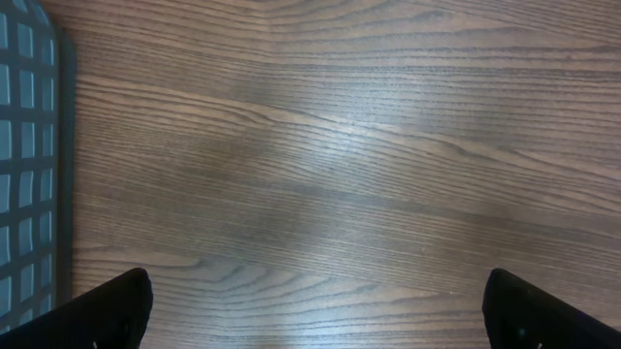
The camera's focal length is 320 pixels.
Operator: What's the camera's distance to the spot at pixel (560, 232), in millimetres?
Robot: 337
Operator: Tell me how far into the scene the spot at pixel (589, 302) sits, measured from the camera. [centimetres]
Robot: 34.6
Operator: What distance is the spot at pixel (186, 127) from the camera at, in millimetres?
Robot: 308
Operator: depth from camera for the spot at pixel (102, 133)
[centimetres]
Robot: 30.5
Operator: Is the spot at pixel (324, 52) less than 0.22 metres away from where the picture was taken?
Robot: no
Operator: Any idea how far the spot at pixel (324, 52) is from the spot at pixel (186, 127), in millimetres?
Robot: 153
